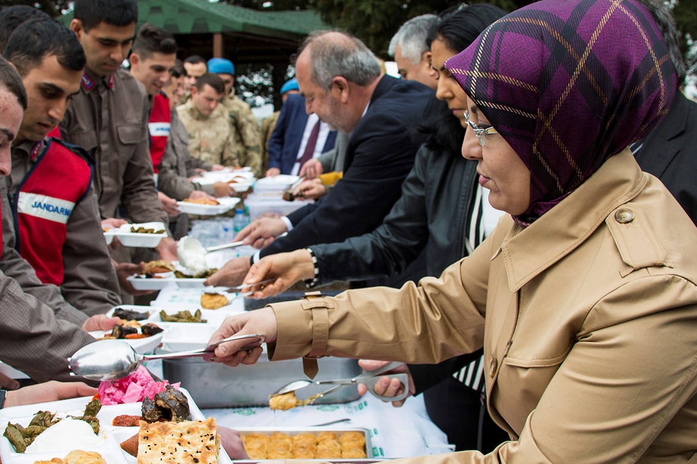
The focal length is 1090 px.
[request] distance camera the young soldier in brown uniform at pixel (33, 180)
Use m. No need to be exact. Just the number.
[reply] 2.36
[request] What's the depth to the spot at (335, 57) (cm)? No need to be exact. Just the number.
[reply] 289
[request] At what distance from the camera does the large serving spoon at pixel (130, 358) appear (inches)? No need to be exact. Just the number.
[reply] 62
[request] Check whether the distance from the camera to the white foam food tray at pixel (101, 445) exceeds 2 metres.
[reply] No
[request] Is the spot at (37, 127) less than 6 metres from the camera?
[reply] Yes
